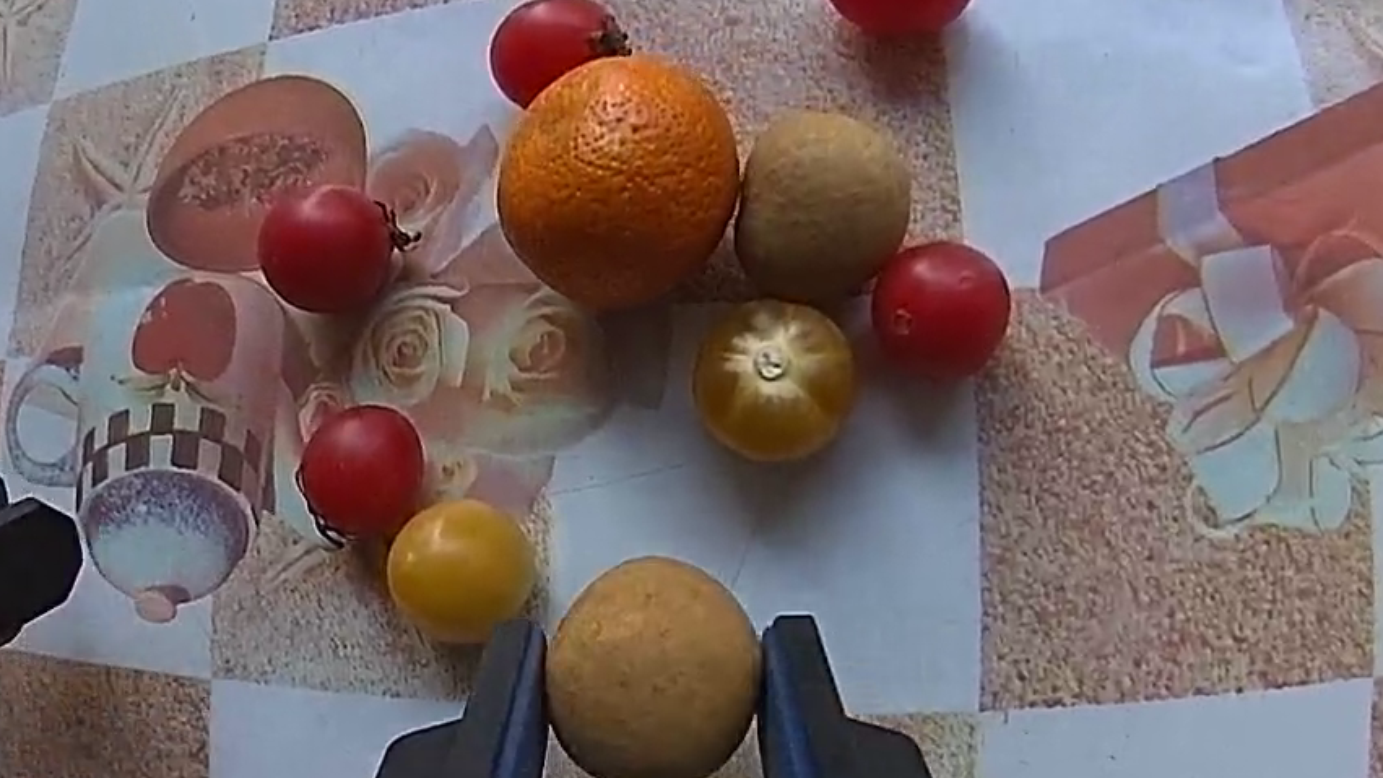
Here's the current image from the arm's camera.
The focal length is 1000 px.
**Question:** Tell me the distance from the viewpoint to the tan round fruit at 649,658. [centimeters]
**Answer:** 10.7 centimeters

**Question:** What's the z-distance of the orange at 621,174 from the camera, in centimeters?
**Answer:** 12.9 centimeters

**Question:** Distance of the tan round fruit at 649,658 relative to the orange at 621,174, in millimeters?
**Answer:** 62 millimeters

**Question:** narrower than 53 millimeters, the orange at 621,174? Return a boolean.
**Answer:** True

